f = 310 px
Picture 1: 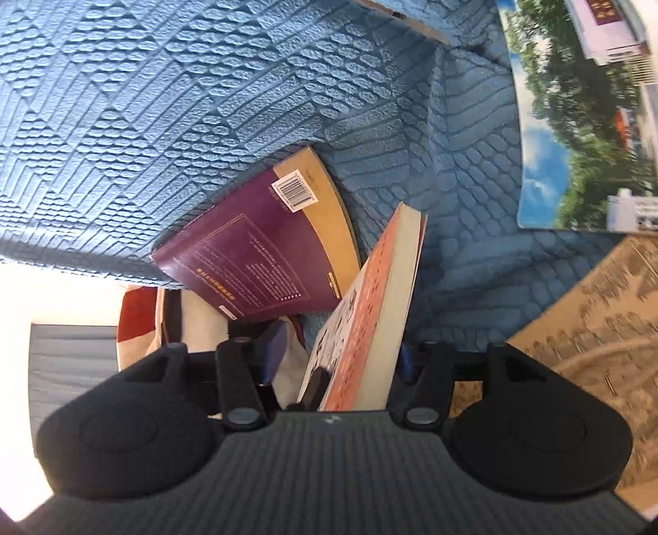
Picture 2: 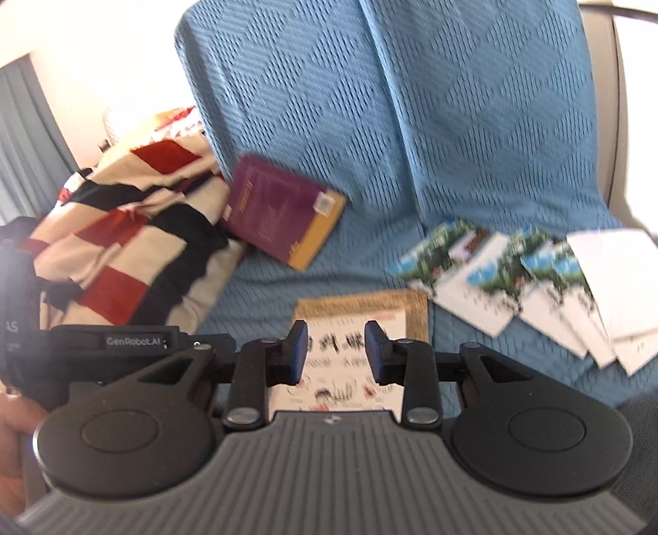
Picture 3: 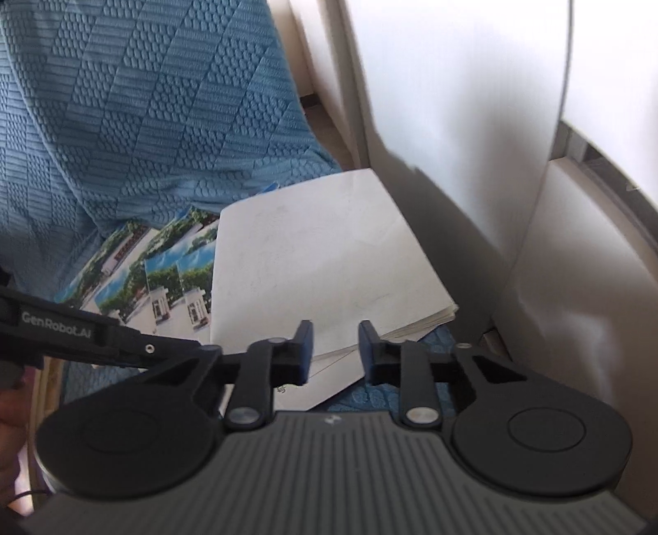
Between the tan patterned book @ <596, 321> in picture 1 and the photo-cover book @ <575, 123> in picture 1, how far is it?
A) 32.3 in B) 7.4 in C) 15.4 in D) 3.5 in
D
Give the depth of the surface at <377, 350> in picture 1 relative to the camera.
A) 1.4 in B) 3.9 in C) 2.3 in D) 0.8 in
B
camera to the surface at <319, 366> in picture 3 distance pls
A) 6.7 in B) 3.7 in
A
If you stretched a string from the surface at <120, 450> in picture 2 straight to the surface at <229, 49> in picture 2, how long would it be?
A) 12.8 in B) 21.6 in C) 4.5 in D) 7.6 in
B
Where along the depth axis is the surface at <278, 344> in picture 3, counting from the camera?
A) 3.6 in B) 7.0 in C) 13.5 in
A
